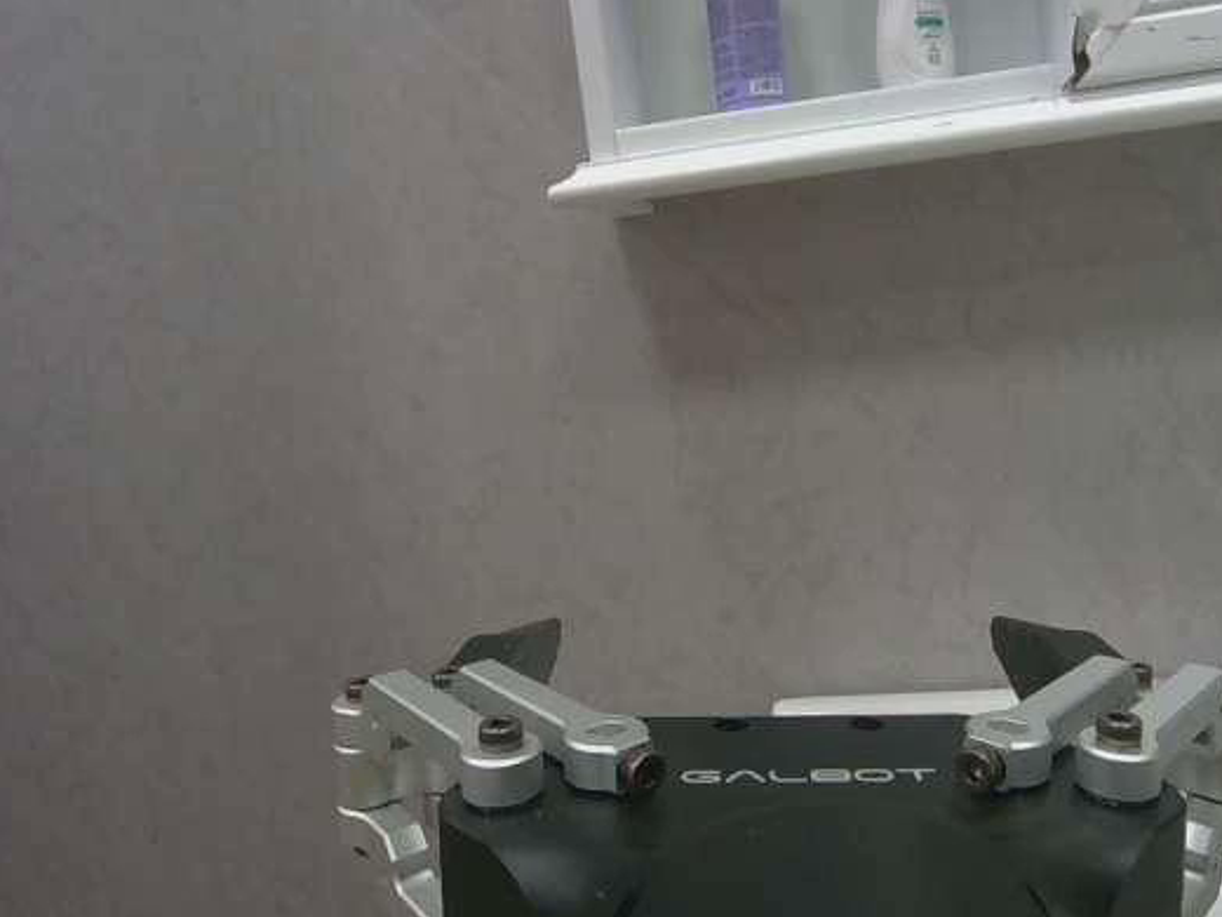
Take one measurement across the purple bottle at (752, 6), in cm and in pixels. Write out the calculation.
Real span ≈ 4.4 cm
Opposite edges: (707, 10), (777, 4)
Apparent span = √((777 - 707)² + (10 - 4)²) = 70 px
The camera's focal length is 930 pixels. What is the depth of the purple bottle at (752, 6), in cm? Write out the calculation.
Depth = focal length × real span / apparent span = 930 × 4.4 / 70 = 58.5 cm
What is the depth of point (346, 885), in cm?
79.3
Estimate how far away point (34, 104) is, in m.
0.68
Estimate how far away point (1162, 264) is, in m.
0.58
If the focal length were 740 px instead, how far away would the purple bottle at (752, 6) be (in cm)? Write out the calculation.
Depth = focal length × real span / apparent span = 740 × 4.4 / 70 = 46.5 cm
